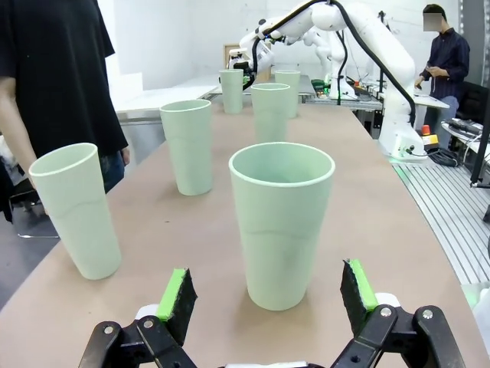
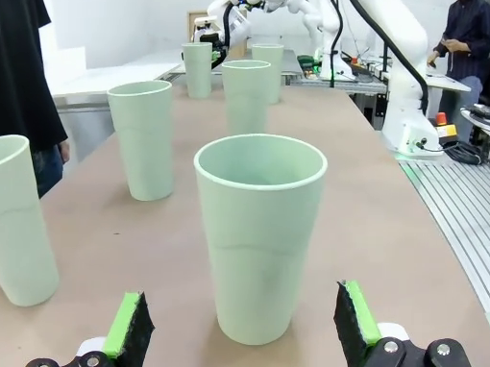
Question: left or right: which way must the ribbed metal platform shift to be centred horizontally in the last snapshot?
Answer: Left

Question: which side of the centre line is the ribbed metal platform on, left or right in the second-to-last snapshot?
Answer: Right

